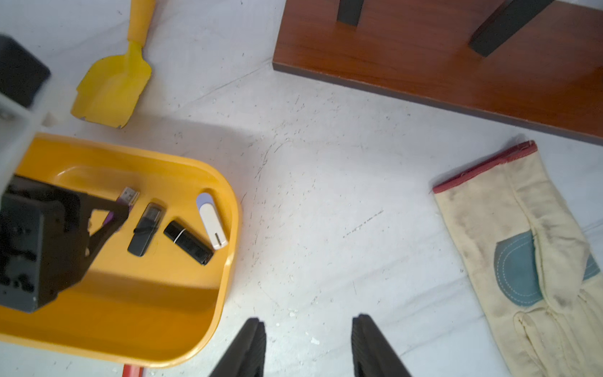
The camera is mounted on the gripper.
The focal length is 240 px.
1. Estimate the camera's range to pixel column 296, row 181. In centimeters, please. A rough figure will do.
Roughly 28 centimeters
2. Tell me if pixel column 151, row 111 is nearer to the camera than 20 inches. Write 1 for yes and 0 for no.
1
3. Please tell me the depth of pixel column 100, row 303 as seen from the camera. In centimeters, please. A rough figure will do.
Roughly 26 centimeters
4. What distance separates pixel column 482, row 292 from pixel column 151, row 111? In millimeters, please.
Roughly 428 millimeters
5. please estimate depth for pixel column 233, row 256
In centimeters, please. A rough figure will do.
Roughly 21 centimeters
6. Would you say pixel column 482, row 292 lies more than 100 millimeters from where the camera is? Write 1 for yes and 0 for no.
1
